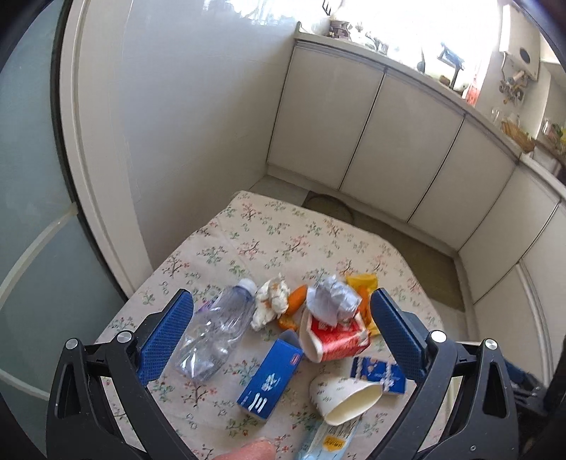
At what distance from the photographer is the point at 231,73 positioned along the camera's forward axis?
1.596ft

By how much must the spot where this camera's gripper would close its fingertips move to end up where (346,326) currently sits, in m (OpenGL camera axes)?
(0.093, -0.103, -0.158)

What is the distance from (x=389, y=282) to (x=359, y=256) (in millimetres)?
94

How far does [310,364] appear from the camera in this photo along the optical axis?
0.28 meters

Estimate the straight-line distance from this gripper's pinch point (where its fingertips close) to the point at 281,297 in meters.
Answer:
0.18

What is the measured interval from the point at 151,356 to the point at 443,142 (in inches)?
42.75

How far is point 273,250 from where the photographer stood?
0.43m

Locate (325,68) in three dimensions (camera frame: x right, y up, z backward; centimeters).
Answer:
(18.3, 68.5, -72.0)

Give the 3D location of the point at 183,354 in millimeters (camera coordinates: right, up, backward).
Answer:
(-140, -174, -252)

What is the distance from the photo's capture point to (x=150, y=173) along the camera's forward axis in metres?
0.41

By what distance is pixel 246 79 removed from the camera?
564 mm

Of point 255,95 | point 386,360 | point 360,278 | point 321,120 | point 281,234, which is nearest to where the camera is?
point 386,360

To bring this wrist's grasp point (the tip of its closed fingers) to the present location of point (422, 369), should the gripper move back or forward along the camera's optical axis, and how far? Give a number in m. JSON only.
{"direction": "back", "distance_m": 0.076}

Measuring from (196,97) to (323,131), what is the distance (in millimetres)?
633

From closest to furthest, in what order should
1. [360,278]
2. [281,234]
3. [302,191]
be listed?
[360,278], [281,234], [302,191]

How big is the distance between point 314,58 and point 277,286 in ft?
3.00

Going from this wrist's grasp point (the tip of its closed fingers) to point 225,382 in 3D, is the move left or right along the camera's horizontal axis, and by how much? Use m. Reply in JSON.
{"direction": "left", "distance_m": 0.078}

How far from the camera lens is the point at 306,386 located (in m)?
0.26

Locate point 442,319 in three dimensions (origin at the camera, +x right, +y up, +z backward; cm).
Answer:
(69.3, -38.2, -70.3)

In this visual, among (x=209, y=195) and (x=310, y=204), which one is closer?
(x=209, y=195)

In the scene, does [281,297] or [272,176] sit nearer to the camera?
[281,297]

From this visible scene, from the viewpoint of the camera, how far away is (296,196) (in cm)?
108.2

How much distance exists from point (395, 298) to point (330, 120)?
0.77 meters

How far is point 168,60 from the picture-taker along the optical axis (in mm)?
284

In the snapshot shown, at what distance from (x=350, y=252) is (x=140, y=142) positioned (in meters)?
0.51

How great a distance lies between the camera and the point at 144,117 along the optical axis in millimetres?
317
